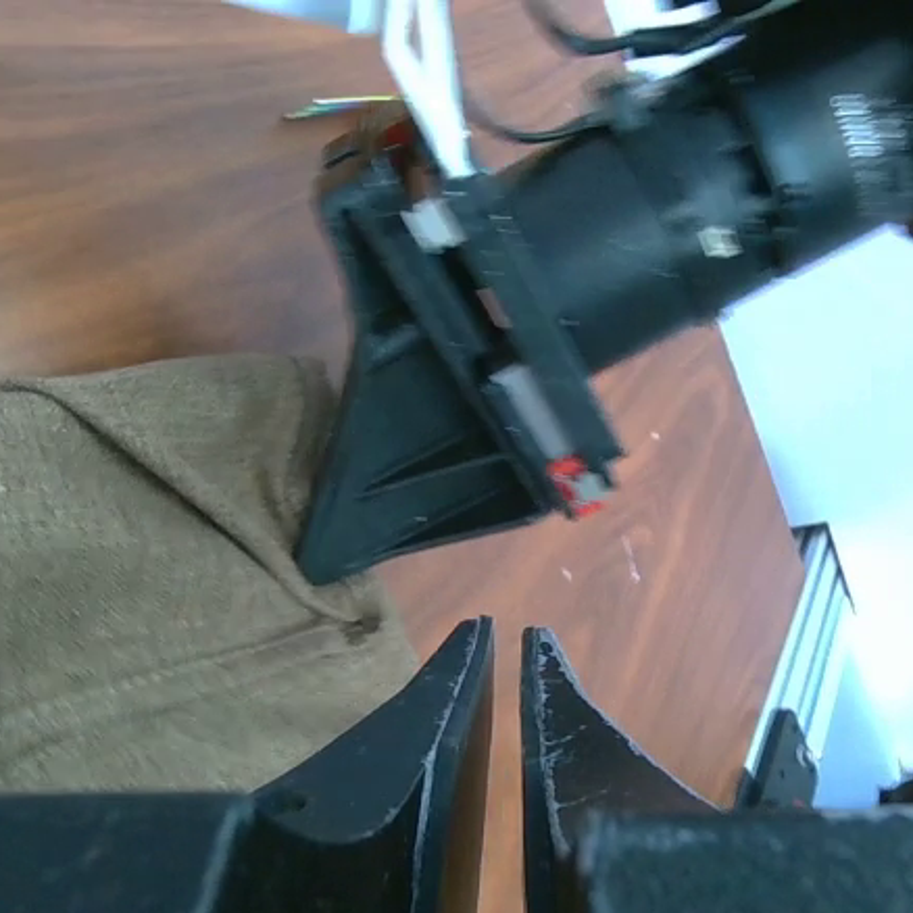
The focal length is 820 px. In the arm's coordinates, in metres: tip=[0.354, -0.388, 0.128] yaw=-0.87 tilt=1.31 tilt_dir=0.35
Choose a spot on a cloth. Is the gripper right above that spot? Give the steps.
Cloth: at (101, 620)
Going straight down, the gripper lands at: (169, 675)
Error right in the picture ≈ -0.020 m
Error up in the picture ≈ 0.012 m
Picture right, in the arm's axes = (cos(yaw), sin(yaw)) = (cos(-0.87), sin(-0.87)) = (0.645, -0.764)
Picture up, in the arm's axes = (-sin(yaw), cos(yaw)) = (0.764, 0.645)
Move = error right × picture right + error up × picture up = -0.020 × (0.645, -0.764) + 0.012 × (0.764, 0.645) = (-0.004, 0.023) m
New position = tip + move = (0.354, -0.388) + (-0.004, 0.023) = (0.350, -0.365) m
Length of the move = √((-0.004)² + 0.023²) = 0.023 m
Lined up (within 0.02 m)? 0.023 ≥ 0.02, so no
